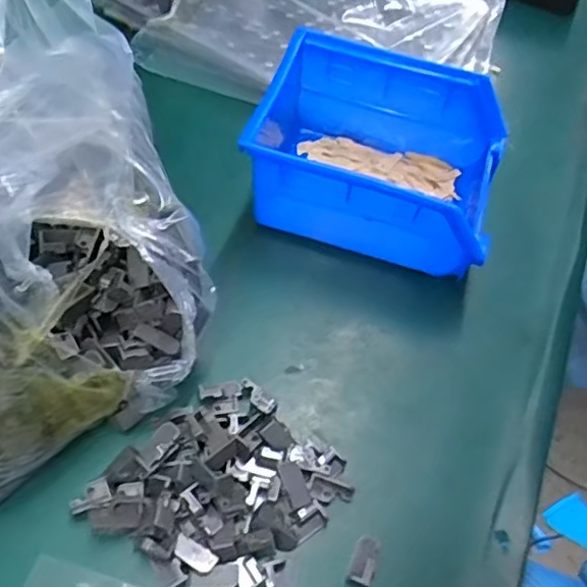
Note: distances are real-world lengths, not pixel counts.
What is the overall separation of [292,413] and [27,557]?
13.5cm

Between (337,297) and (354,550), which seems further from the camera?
(337,297)

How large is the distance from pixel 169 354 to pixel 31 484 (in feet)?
0.301

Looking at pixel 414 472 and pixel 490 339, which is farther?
pixel 490 339

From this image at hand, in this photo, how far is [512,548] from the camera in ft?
0.932

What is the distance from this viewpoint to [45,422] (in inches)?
10.23

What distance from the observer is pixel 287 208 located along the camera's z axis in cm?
35.0

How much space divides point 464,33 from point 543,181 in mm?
134

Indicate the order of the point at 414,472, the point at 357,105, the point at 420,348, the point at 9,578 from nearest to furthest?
the point at 9,578 → the point at 414,472 → the point at 420,348 → the point at 357,105

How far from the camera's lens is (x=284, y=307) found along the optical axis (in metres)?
0.354

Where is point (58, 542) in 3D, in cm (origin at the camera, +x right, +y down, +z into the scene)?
(-10.3, 10.9, 27.3)

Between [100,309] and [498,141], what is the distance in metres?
0.253

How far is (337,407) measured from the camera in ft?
1.046

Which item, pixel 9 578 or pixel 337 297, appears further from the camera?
pixel 337 297

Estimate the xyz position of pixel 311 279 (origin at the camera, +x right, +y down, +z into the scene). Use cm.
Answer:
(1.0, -0.8, 36.6)

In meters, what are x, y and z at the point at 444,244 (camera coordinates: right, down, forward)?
(0.080, -0.026, 0.327)

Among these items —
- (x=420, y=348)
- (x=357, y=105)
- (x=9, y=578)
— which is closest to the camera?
(x=9, y=578)

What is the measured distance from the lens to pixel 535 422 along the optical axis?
0.311m

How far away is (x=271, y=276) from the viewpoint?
363 millimetres

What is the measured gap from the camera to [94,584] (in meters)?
0.265

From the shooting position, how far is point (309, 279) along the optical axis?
1.201 feet

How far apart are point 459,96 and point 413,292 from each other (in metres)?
0.120

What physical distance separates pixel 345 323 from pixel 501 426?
3.85 inches
